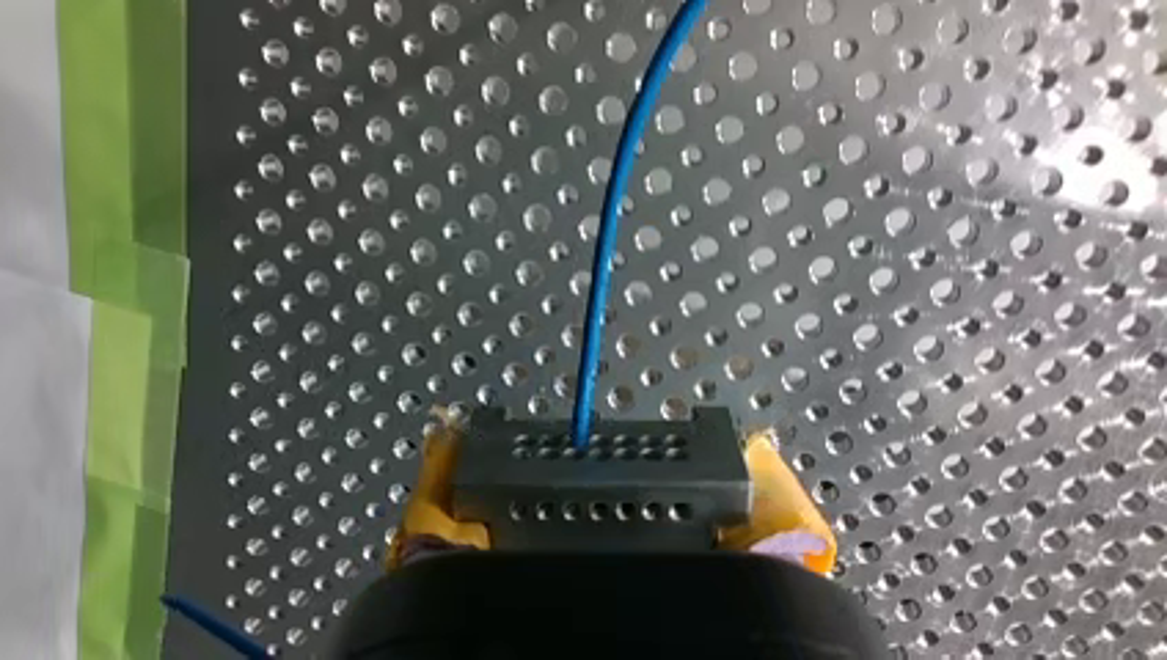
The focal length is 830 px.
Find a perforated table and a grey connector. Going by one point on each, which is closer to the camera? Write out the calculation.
Perforated table: at (967, 276), depth ≈ 27.4 cm
Grey connector: at (601, 512), depth ≈ 11.9 cm
Depths: 11.9 < 27.4
Closer: grey connector
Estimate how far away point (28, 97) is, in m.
0.311
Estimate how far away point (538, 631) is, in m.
0.076
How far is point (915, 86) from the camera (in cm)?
26.1
